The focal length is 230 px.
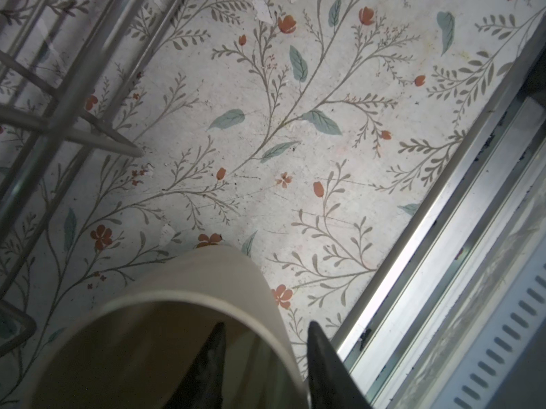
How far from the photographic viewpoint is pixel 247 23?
0.158 m

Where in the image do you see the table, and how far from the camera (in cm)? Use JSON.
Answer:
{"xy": [257, 159], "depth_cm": 16.4}

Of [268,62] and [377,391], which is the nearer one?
[268,62]

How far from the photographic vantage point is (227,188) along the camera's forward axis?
6.42 inches

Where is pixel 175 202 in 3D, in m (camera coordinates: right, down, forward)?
(-0.069, -0.001, 0.160)

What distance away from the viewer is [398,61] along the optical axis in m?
0.168

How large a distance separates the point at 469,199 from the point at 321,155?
120mm

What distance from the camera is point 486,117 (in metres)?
0.177

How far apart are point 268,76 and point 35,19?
15.5 cm

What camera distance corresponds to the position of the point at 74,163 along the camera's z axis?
152mm

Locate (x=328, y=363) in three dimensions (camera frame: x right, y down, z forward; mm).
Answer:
(17, 45, 71)

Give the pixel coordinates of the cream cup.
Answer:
(207, 276)

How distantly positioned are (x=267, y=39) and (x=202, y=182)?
0.341 feet

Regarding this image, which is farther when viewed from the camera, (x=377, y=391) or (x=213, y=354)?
(x=377, y=391)

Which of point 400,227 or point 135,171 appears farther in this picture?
point 400,227

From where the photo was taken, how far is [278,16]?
0.159 metres

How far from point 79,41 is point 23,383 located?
227 millimetres

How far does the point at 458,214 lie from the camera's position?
18.1 centimetres

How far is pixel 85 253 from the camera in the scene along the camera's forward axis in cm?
15.6
